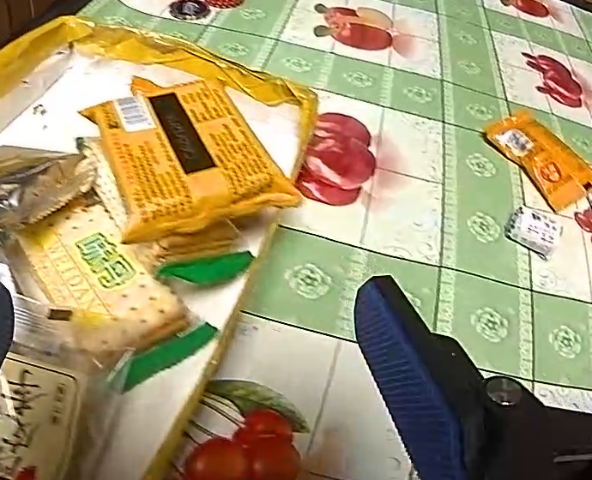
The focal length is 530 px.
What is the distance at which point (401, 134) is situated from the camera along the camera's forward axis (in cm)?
35.8

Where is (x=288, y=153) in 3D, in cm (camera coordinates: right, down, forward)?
(-0.4, -5.3, 32.0)

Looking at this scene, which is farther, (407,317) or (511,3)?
(511,3)

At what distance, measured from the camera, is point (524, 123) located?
0.37 m

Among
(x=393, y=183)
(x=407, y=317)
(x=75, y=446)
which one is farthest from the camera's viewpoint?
(x=393, y=183)

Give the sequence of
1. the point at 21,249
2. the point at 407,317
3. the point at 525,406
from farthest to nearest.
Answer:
the point at 21,249 → the point at 407,317 → the point at 525,406

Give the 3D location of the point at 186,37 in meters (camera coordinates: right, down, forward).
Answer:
(-0.086, -0.163, 0.399)

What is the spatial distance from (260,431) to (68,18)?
0.925ft

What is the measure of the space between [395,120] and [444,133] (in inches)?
1.48

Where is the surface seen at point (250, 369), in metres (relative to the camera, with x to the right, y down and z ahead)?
(-0.019, 0.059, 0.233)

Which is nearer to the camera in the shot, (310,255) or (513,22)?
(310,255)

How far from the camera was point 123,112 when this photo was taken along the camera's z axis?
0.24 meters

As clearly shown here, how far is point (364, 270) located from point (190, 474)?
13.6 cm

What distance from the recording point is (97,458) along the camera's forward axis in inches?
7.17

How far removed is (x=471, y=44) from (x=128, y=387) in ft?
1.42

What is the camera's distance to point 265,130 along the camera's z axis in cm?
32.9

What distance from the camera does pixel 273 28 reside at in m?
0.42

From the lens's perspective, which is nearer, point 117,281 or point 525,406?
point 525,406

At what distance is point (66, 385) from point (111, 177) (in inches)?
4.50

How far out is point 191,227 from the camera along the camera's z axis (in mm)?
222

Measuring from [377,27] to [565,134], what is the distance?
19.8 centimetres

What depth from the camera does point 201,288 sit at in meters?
0.25

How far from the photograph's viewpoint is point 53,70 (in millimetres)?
316
